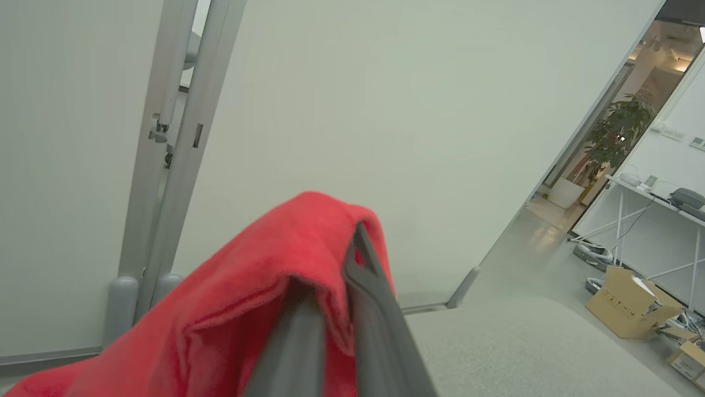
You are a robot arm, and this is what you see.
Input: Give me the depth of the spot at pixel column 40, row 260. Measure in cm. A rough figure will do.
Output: 40 centimetres
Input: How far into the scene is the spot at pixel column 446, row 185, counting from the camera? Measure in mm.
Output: 776 millimetres
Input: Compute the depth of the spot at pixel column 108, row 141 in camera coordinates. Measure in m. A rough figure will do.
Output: 0.38 metres
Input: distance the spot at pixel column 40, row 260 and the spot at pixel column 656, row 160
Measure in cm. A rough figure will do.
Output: 409 centimetres
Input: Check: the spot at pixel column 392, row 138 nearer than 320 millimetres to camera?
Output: No
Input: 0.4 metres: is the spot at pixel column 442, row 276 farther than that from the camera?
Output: Yes
